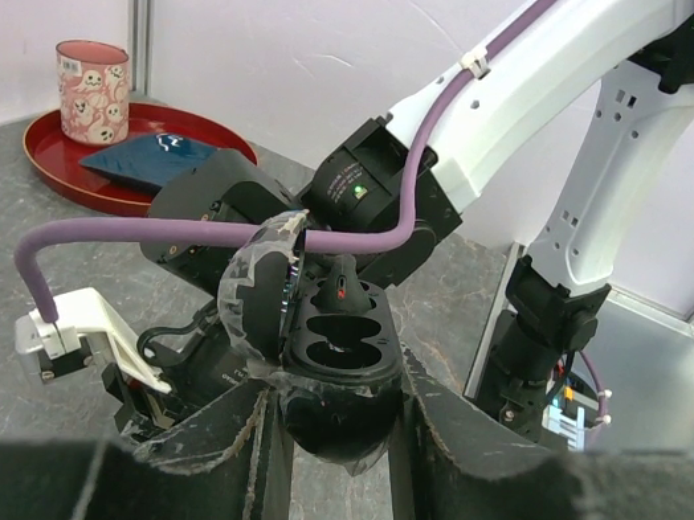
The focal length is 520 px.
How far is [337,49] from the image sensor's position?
80.4 cm

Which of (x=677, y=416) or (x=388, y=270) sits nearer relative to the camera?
(x=388, y=270)

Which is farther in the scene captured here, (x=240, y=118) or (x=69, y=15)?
(x=240, y=118)

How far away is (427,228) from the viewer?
28.6 centimetres

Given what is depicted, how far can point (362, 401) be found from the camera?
9.5 cm

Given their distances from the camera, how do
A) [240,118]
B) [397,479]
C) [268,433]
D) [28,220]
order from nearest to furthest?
[397,479], [268,433], [28,220], [240,118]

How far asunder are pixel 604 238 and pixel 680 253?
404 mm

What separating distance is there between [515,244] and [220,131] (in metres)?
0.504

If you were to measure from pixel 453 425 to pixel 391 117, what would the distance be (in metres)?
0.259

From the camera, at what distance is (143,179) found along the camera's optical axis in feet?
2.126

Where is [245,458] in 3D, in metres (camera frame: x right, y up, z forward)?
(-0.014, -0.027, 0.069)

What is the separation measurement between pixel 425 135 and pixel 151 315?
0.345 metres

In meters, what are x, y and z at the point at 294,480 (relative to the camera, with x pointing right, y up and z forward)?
(-0.005, -0.023, 0.052)

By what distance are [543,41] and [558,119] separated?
489 mm

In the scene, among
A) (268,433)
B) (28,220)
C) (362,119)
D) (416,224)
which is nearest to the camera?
(268,433)

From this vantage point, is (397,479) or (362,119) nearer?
(397,479)

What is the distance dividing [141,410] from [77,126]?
1.854ft

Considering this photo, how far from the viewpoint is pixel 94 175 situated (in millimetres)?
663

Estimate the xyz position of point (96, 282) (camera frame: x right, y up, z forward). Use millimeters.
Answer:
(-254, -23, 523)

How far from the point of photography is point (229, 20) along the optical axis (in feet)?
2.795

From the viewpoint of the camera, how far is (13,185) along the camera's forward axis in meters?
0.615

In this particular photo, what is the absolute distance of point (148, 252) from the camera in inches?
10.05

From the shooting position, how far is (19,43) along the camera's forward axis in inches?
29.02
